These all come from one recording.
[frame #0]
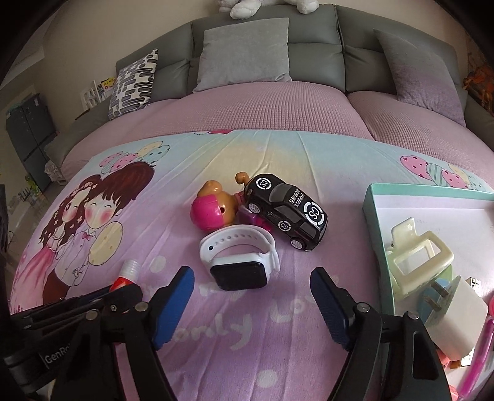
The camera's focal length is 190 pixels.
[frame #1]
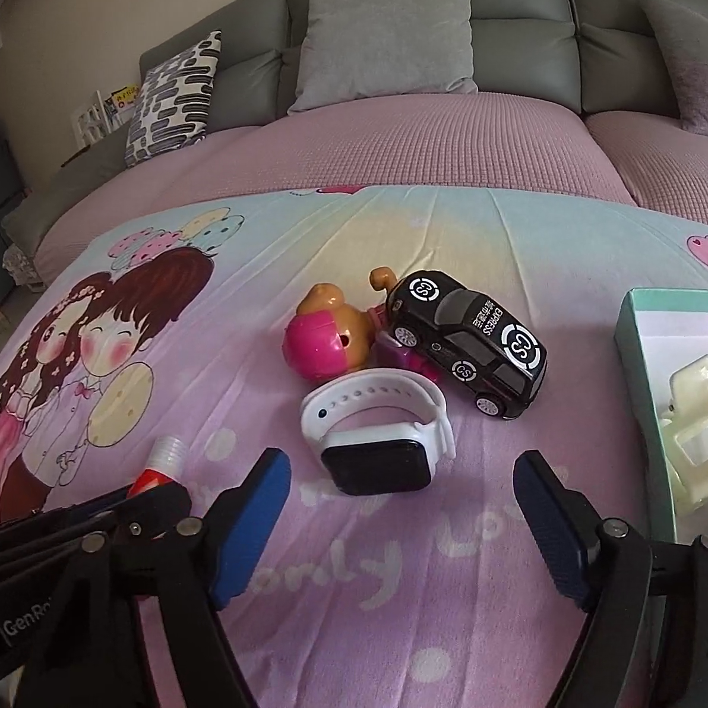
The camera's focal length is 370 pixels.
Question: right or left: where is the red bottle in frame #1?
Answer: Left.

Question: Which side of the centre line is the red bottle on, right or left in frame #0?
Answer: Left.

